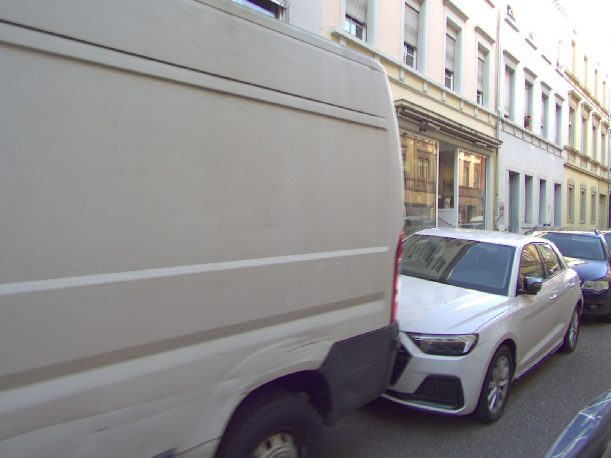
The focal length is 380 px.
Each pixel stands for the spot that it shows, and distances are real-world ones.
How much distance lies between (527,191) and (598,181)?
12194 mm

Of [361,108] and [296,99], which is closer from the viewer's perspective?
[296,99]

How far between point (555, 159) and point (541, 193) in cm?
273

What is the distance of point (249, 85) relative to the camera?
53.9 inches

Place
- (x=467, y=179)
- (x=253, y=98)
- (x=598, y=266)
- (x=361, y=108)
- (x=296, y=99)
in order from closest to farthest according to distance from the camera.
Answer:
(x=253, y=98), (x=296, y=99), (x=361, y=108), (x=598, y=266), (x=467, y=179)

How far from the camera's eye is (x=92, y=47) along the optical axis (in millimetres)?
1095

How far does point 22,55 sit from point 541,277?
176 inches

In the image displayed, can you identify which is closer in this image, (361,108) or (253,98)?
(253,98)

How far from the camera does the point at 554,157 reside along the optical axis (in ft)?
58.9

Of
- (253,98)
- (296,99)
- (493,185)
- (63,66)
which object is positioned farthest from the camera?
(493,185)

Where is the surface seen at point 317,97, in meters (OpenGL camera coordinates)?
(0.05, 0.53, -1.58)

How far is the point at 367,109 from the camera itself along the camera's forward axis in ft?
5.95

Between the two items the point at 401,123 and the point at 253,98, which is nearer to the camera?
the point at 253,98

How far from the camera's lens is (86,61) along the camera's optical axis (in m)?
1.22

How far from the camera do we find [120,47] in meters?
1.28

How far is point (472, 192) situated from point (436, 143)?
4.15 meters

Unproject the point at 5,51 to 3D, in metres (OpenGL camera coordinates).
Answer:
(-0.82, 0.47, -0.99)

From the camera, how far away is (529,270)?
3.77 metres

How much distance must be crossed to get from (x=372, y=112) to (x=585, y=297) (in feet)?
19.3

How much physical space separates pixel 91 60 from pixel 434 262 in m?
3.65

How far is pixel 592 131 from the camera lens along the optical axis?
2311 centimetres

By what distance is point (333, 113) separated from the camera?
166 centimetres

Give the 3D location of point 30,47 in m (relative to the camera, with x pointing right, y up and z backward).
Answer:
(-0.77, 0.49, -1.01)
